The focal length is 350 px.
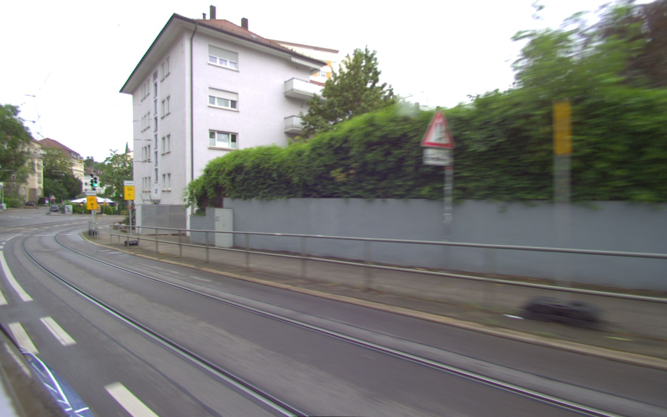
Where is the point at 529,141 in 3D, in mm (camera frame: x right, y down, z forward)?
(3697, -1181, 6378)

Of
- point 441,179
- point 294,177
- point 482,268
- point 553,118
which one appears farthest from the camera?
point 294,177

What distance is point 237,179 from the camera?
12.7 metres

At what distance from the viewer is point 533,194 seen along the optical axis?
640cm

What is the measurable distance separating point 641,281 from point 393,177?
482cm

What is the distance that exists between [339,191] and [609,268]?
5.89 m

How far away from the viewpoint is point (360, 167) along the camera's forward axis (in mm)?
8852

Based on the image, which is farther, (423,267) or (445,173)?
(423,267)

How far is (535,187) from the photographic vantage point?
6.35m

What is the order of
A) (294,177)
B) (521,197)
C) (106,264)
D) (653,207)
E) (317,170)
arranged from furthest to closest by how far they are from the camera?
(106,264) → (294,177) → (317,170) → (521,197) → (653,207)

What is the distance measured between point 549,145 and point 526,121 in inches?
22.5

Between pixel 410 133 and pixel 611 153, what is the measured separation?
371cm

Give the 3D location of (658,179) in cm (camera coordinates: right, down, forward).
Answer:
(499, -41, 524)

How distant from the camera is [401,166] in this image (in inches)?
323

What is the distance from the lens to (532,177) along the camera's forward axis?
641 centimetres

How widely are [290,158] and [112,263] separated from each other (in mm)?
6780

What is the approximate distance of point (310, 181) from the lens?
987cm

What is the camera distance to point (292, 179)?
10708 millimetres

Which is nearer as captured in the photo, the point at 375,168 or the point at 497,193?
the point at 497,193

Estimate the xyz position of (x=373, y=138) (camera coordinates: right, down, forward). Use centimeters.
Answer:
(113, -167, 866)

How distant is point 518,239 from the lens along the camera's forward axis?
6.53 m

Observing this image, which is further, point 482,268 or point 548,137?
point 482,268

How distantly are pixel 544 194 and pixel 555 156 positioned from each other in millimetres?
666
